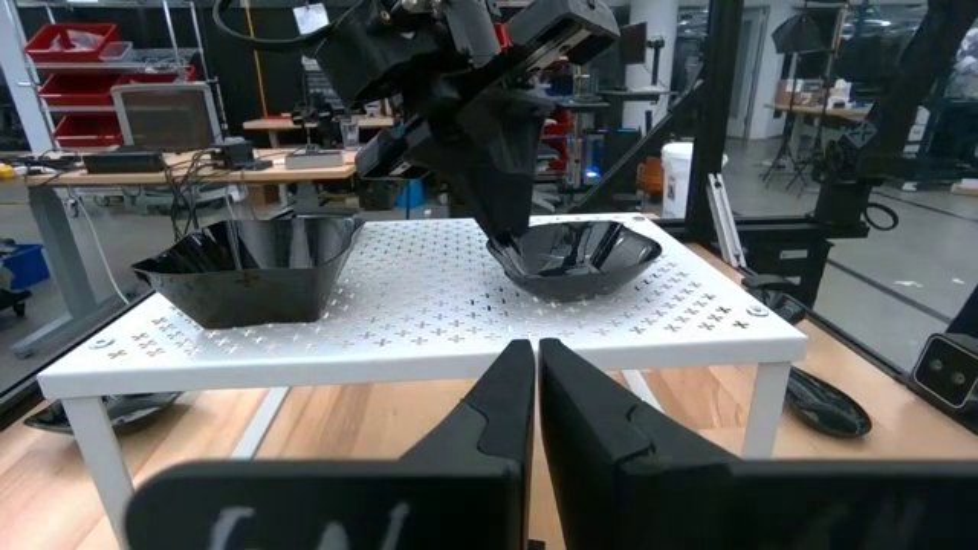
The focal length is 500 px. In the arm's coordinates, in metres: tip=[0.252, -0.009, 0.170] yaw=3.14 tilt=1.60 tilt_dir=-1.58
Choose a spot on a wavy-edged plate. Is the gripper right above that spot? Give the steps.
Wavy-edged plate: pixel (251, 274)
Going straight down, the gripper lands at: (534, 529)
Gap right in the image ≈ -0.110 m
Gap up in the image ≈ 0.097 m
Image right, in the arm's axes = (cos(yaw), sin(yaw)) = (cos(3.14), sin(3.14)) = (-1.000, 0.002)
Image up, in the arm's axes = (-sin(yaw), cos(yaw)) = (-0.002, -1.000)
Move = gap right · image right + gap up · image up = -0.110 · (-1.000, 0.002) + 0.097 · (-0.002, -1.000) = (0.110, -0.097) m
New position = tip + move = (0.252, -0.009) + (0.110, -0.097) = (0.362, -0.106) m
Length of the move = √(0.110² + (-0.097)²) = 0.147 m
Lined up (within 0.02 m)? 0.147 ≥ 0.02, so no
